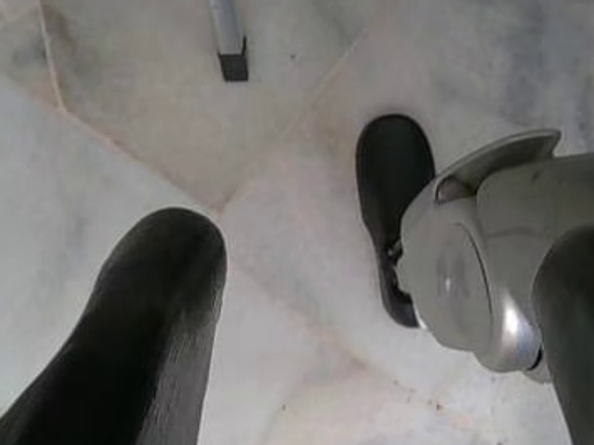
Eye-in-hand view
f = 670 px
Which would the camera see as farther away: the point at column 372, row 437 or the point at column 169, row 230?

The point at column 372, row 437 is further.

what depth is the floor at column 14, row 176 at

Estimated at 23.9 inches.

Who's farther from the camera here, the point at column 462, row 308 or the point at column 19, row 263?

The point at column 19, row 263, I'd say.

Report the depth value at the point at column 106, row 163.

Depth: 23.7 inches.

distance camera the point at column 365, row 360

About 24.5 inches from the camera.

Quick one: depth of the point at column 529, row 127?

Roughly 23.1 inches from the viewpoint.

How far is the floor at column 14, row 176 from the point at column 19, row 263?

Around 3.1 inches, point to point.

